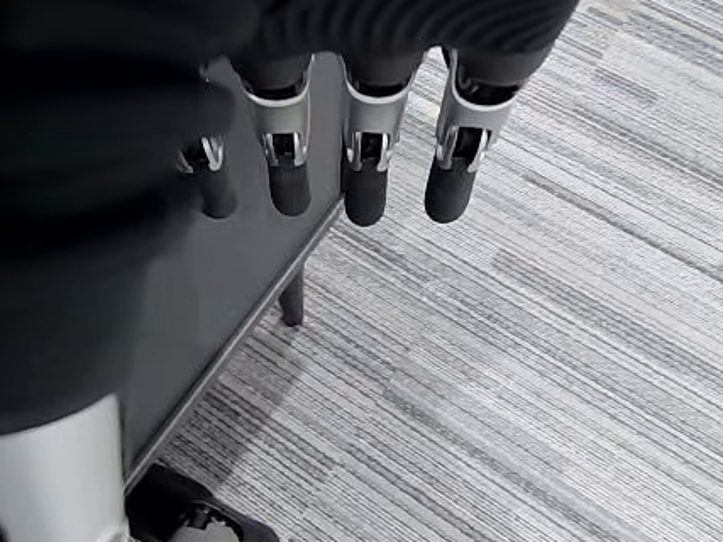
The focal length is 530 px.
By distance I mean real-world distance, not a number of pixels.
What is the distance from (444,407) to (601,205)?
325mm

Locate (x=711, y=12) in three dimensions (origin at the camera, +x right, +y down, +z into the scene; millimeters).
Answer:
(489, -358, 834)

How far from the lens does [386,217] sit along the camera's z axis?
26.16 inches

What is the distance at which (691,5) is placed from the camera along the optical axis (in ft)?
2.746

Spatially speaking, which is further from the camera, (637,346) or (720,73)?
(720,73)

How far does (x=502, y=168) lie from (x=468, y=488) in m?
0.393

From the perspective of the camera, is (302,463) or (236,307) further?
(302,463)

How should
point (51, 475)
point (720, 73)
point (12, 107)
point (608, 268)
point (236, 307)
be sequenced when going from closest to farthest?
point (12, 107) → point (51, 475) → point (236, 307) → point (608, 268) → point (720, 73)

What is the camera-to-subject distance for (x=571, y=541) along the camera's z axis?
1.700 ft

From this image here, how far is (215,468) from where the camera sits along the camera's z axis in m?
0.524

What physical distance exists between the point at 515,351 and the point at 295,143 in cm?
50.4

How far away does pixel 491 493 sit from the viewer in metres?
0.532

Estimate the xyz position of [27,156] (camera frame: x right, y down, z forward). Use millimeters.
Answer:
(-31, -11, 50)

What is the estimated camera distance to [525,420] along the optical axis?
1.859ft

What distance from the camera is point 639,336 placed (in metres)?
0.618

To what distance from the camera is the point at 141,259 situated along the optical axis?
0.209 feet

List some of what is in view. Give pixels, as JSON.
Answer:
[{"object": "striped carpet", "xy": [623, 327]}]

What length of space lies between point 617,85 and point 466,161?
71.5cm
